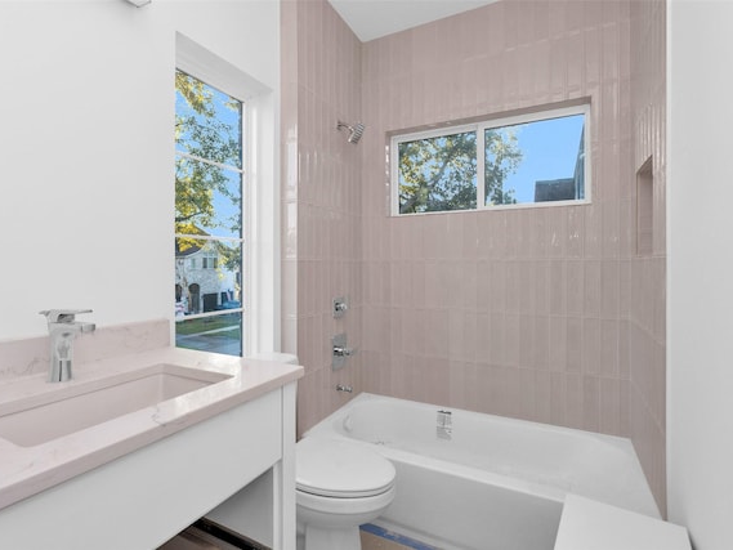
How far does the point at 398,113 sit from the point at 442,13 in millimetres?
610

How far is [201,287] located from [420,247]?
4.54ft

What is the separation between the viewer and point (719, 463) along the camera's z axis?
93 cm

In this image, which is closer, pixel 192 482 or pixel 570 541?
pixel 192 482

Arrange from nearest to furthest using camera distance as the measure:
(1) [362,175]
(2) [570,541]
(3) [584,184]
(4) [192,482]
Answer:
1. (4) [192,482]
2. (2) [570,541]
3. (3) [584,184]
4. (1) [362,175]

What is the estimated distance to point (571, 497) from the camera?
4.54 feet

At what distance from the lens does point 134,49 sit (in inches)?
49.2

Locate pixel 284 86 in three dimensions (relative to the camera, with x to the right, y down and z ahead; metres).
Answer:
(-0.42, -0.96, 1.97)

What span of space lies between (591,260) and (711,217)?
1.21 metres

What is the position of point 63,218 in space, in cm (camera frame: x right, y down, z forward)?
(-86, -16, 108)

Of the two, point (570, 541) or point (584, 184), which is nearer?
point (570, 541)

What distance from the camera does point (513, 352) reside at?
2298 millimetres

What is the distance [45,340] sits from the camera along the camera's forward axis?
39.9 inches

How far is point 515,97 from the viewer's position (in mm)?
2265

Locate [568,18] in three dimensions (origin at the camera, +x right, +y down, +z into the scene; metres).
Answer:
(1.08, -1.38, 2.14)

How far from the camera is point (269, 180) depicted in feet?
6.39

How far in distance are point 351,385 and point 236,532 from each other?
56.2 inches

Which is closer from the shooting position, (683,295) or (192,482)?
(192,482)

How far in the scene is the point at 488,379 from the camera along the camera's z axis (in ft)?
7.74

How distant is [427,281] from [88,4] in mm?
2021

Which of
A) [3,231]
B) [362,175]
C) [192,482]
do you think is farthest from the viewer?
[362,175]

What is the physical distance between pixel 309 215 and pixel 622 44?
5.97ft

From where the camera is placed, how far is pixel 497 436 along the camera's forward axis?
2.26 metres
